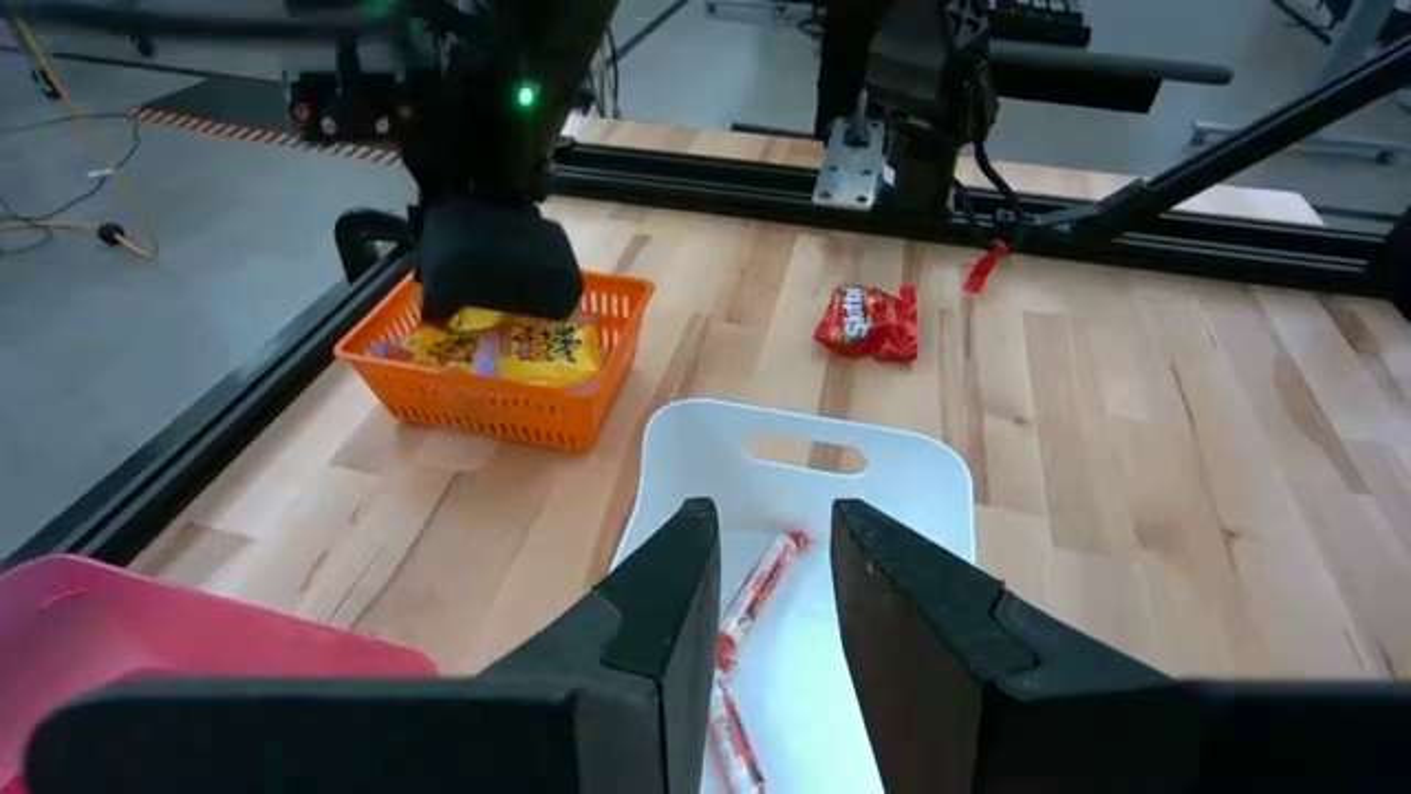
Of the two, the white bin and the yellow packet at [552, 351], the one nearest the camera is the white bin.
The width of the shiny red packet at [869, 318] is 7 centimetres.
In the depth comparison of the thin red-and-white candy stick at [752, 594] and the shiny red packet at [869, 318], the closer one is the thin red-and-white candy stick.
